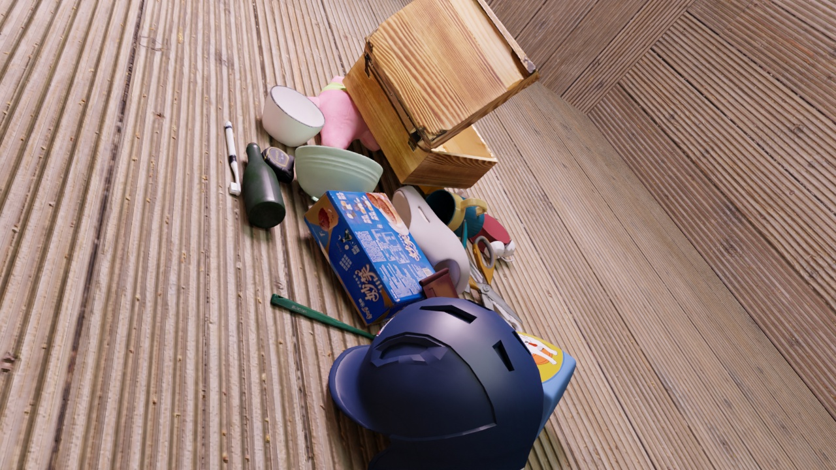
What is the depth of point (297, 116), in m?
1.080
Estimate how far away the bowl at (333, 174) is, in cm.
100.9
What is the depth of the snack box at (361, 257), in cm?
94.2
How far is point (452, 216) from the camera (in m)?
1.144
